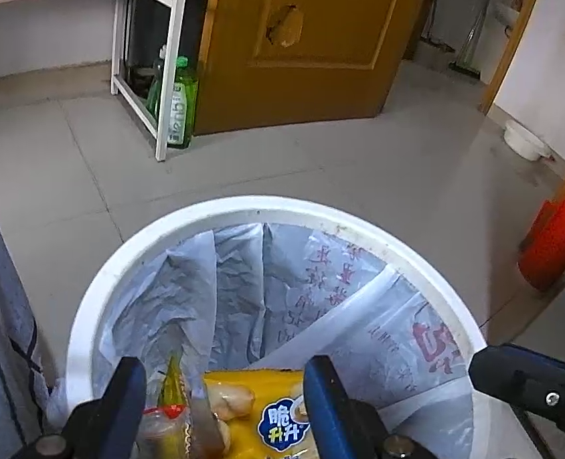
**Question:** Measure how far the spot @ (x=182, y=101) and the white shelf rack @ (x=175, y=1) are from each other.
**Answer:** Somewhere around 27.1 cm.

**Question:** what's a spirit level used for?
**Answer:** it's used to check whether a surface is perfectly horizontal or vertical.

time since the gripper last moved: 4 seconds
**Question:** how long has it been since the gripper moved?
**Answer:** 4 seconds

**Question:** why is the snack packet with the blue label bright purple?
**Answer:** it isn't purple, that packet is yellow.

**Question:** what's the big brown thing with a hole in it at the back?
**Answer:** a wooden door

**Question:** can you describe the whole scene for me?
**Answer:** the camera looks down past dark gripper fingers into a round white bin lined with a pale plastic bag, with some colorful packaging inside. around it is a gray tiled floor, with a white metal rack, a brown door and something red off to the right.

